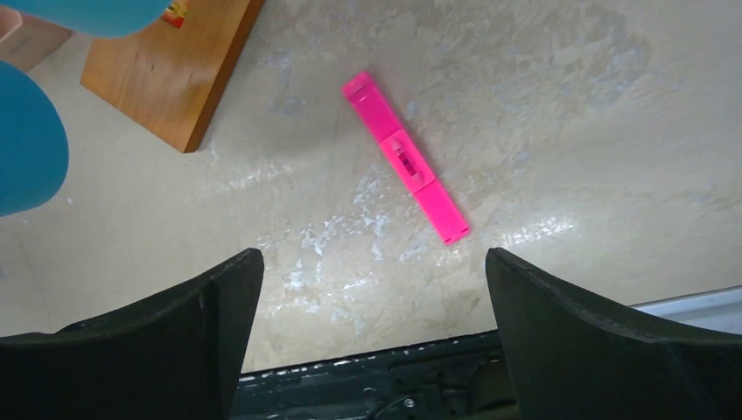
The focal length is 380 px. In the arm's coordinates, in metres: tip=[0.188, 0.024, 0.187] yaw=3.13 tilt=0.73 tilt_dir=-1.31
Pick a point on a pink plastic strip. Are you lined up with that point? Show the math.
Pink plastic strip: at (361, 92)
Going straight down, the gripper lands at: (425, 192)
Offset right in the image ≈ -0.052 m
Offset up in the image ≈ 0.081 m
Image right, in the arm's axes = (cos(yaw), sin(yaw)) = (cos(3.13), sin(3.13)) = (-1.000, 0.012)
Image up, in the arm's axes = (-sin(yaw), cos(yaw)) = (-0.012, -1.000)
Move = offset right × image right + offset up × image up = -0.052 × (-1.000, 0.012) + 0.081 × (-0.012, -1.000) = (0.051, -0.082) m
Target = tip + move = (0.188, 0.024) + (0.051, -0.082) = (0.239, -0.058) m
Length of the move = √(0.051² + (-0.082)²) = 0.097 m
Lined up (within 0.02 m)? 0.097 ≥ 0.02, so no
